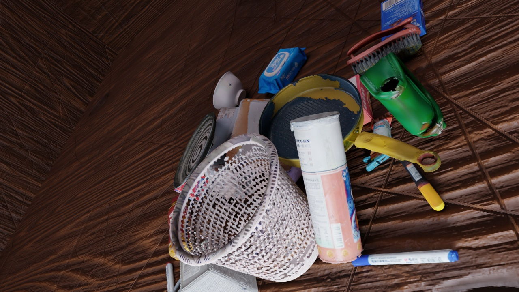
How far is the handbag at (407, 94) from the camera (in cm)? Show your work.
Edge pixels: (375, 63), (437, 135)
Actual span across the line of sight ≈ 15.2 cm
Span in the image = √((437 − 375)² + (135 − 63)²) = 95 px
Focal length ≈ 370 px
Distance from the camera = focal length × actual span / span in the image = 370 × 15.2 / 95 = 59.2 cm
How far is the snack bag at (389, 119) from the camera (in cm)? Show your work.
Edge pixels: (383, 114), (376, 157)
Actual span across the line of sight ≈ 7.6 cm
Span in the image = √((383 − 376)² + (157 − 114)²) = 44 px
Distance from the camera = focal length × actual span / span in the image = 370 × 7.6 / 44 = 63.9 cm
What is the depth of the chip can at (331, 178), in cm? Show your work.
Edge pixels: (313, 114), (339, 263)
Actual span across the line of sight ≈ 22.4 cm
Span in the image = √((339 − 313)² + (263 − 114)²) = 151 px
Distance from the camera = focal length × actual span / span in the image = 370 × 22.4 / 151 = 54.9 cm
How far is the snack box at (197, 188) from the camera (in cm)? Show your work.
Edge pixels: (204, 174), (191, 199)
Actual span across the line of sight ≈ 6.8 cm
Span in the image = √((204 − 191)² + (199 − 174)²) = 28 px
Distance from the camera = focal length × actual span / span in the image = 370 × 6.8 / 28 = 89.9 cm
